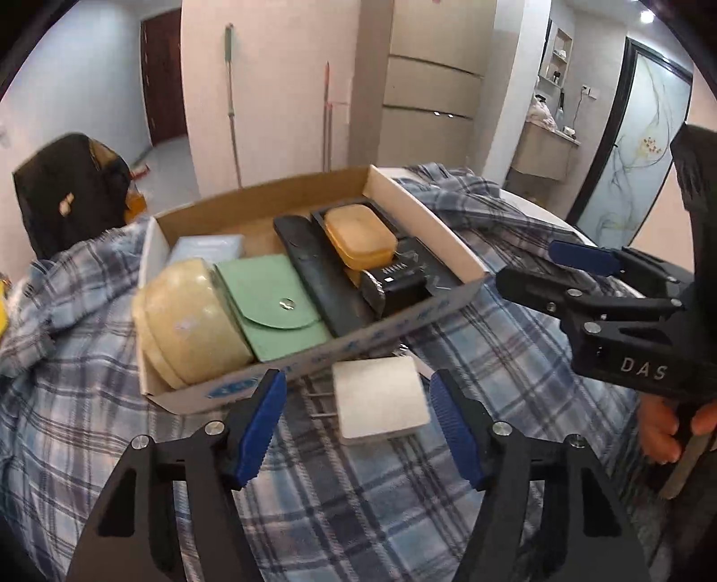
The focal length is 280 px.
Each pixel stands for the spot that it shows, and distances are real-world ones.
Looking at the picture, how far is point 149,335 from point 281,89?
155.4 cm

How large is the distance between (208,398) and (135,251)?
215 millimetres

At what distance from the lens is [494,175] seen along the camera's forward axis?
4.978 feet

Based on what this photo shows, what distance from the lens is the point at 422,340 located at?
0.643 feet

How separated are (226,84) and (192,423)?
61.95 inches

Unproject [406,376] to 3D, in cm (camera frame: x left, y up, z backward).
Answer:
(-2.8, -4.3, -15.2)

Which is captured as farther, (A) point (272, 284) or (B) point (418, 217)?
(B) point (418, 217)

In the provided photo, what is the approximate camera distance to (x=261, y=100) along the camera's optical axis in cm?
111.1

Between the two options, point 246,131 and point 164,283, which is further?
point 246,131

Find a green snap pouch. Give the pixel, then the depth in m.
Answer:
(277,308), 0.180 m

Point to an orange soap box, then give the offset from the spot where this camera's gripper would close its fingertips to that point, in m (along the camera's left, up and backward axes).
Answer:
(360, 234), offset (-0.002, 0.086, -0.073)

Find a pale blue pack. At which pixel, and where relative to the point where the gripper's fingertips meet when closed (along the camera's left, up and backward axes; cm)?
(205,246), offset (13.0, 8.2, -7.5)

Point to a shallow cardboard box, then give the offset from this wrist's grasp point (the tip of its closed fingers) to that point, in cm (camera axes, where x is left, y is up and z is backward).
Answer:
(429,224), offset (-6.4, 10.4, -10.3)

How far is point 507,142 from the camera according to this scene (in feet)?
4.347

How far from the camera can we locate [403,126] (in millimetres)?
1066

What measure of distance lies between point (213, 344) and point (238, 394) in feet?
0.138

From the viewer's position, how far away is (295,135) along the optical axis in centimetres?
133.6

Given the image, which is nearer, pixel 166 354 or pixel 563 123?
pixel 166 354

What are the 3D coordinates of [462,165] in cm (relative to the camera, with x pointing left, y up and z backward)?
(-58.0, 76.6, -132.7)

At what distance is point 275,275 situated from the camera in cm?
19.5

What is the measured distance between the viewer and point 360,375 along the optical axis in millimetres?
149

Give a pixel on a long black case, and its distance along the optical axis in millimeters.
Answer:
[313,263], 210 millimeters

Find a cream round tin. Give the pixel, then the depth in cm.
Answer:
(188, 322), 10.9 cm
